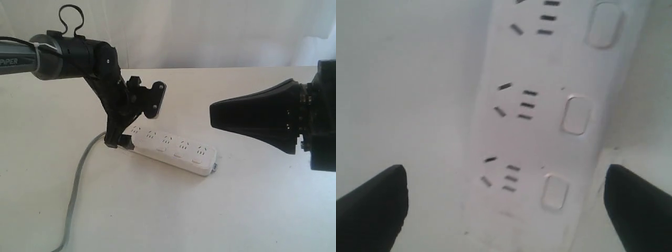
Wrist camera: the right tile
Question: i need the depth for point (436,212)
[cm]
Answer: 22.2 cm

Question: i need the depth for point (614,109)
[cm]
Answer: 12.8 cm

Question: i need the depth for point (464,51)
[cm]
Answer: 18.4 cm

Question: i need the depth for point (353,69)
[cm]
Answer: 22.7 cm

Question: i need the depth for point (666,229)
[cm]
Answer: 7.9 cm

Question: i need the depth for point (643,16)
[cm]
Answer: 11.5 cm

